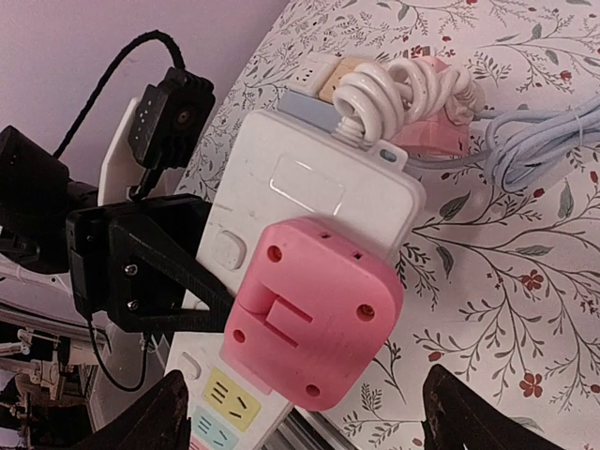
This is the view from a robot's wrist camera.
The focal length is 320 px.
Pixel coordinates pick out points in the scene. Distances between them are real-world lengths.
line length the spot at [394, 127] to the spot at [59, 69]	59.9 cm
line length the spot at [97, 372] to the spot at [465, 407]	88.2 cm
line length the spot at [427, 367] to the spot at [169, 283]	19.2 cm
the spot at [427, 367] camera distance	21.4 cm
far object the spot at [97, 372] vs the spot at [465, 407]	the spot at [97, 372]
